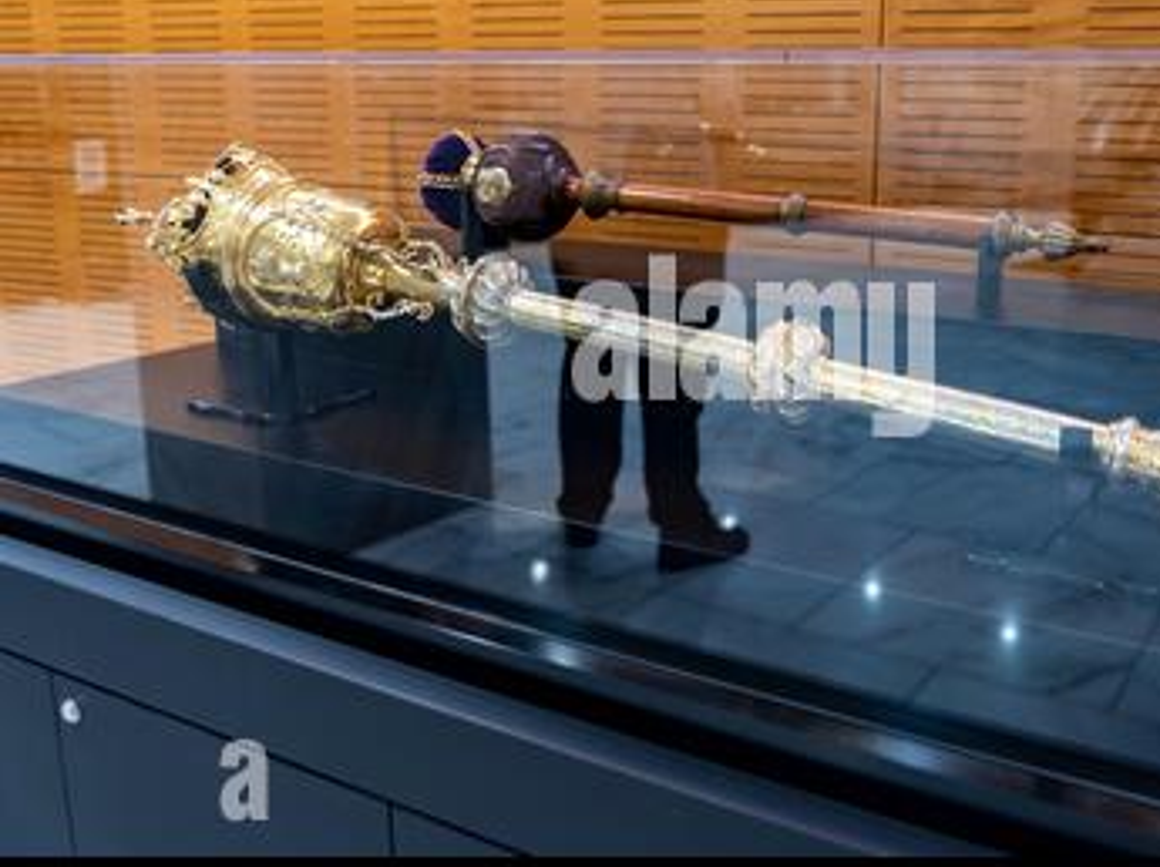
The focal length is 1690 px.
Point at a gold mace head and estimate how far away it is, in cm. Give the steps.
Position in the image: (294, 250)
Opposite edges: (122, 213), (452, 290)
Span in pixels = √((452 - 122)² + (290 - 213)²) = 339 px
Actual span ≈ 34.6 cm
Depth = focal length × actual span / span in pixels = 1690 × 34.6 / 339 = 172.5 cm
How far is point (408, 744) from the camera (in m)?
1.41
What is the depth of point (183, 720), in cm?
156.0
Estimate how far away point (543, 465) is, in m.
1.78
